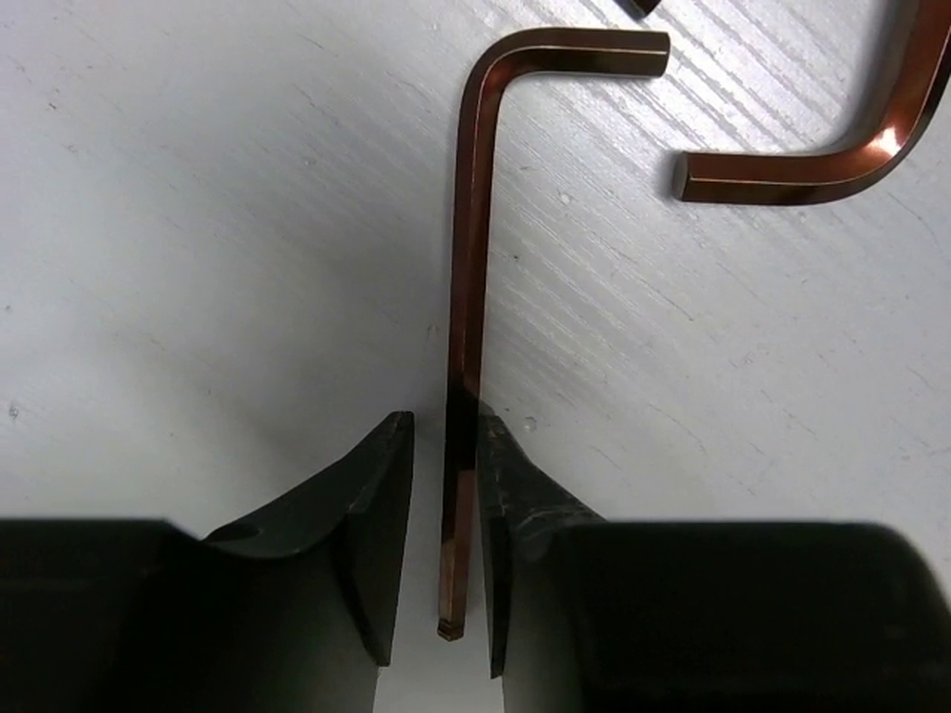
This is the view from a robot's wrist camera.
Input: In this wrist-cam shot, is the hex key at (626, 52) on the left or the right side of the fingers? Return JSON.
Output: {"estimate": "right"}
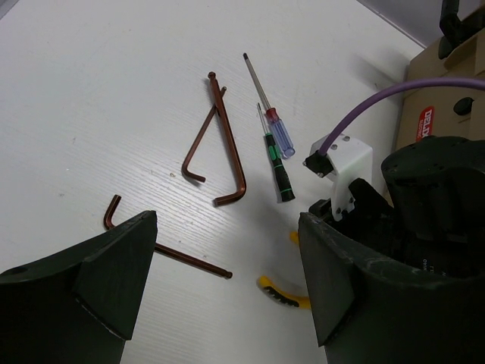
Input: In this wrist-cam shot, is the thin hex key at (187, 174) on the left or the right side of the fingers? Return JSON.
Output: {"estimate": "left"}
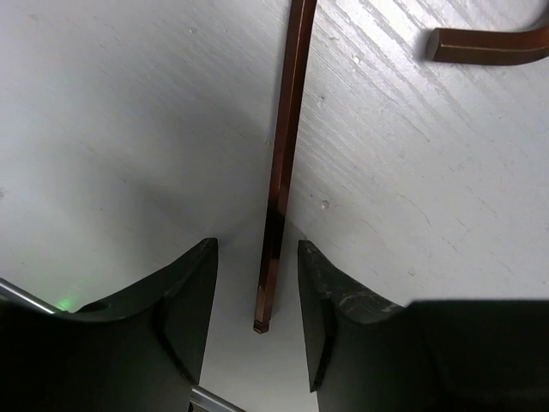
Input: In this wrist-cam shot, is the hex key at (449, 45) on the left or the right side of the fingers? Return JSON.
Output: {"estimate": "right"}
